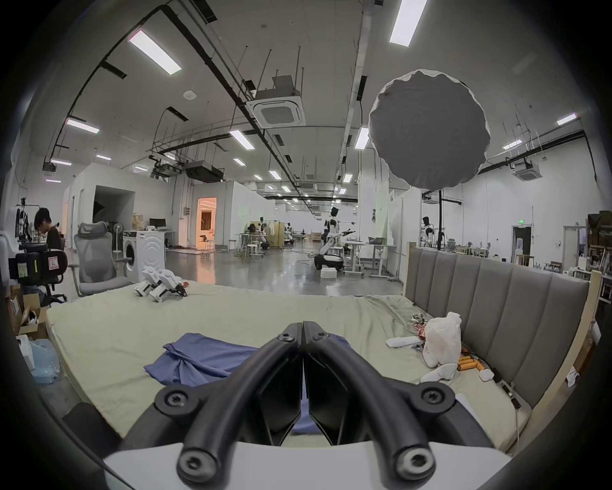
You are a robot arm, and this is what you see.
1. Does the camera see the point at x=419, y=370 from a shorter distance than the point at x=399, y=297? Return a boolean.
True
2. Does the camera see the point at x=179, y=367 from a shorter distance than the point at x=265, y=254? Return a boolean.
True
3. Does the camera see the point at x=418, y=111 from a shorter distance than the point at x=379, y=198? Return a boolean.
True
4. Can you tell if the point at x=166, y=202 is more than 300cm away from the camera? Return a boolean.
True
5. How far is the point at x=418, y=111 to the point at x=379, y=198, in cm?
About 375.1cm.
